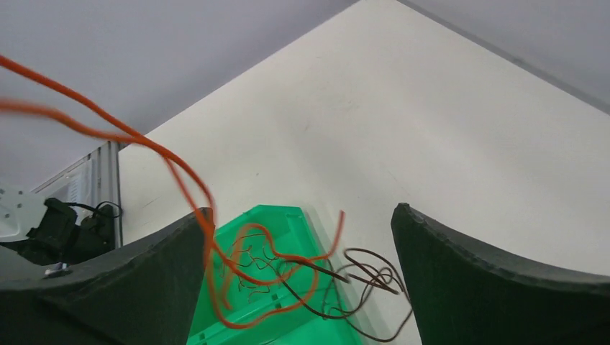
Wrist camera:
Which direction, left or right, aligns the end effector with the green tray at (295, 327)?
Left, no doubt.
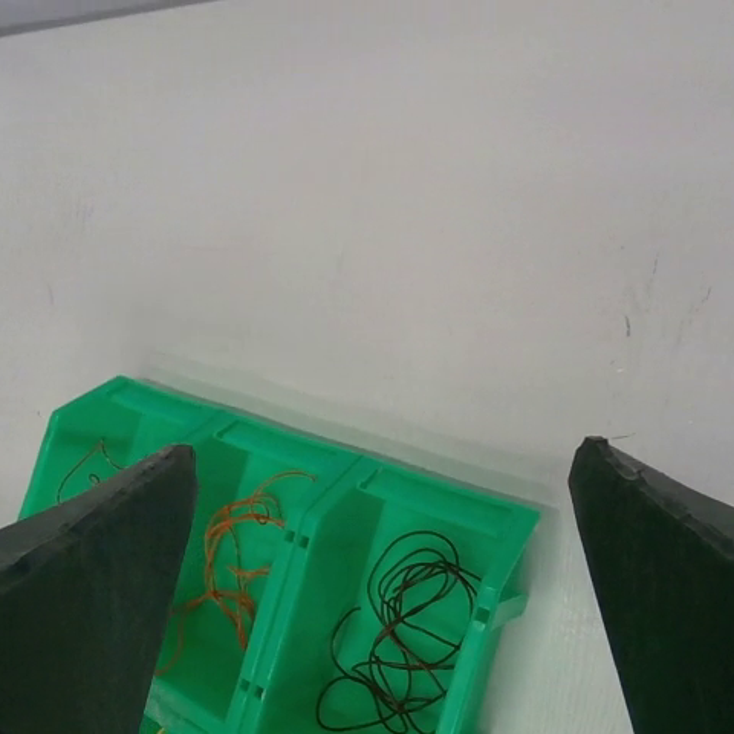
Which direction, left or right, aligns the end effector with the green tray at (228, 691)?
Left, no doubt.
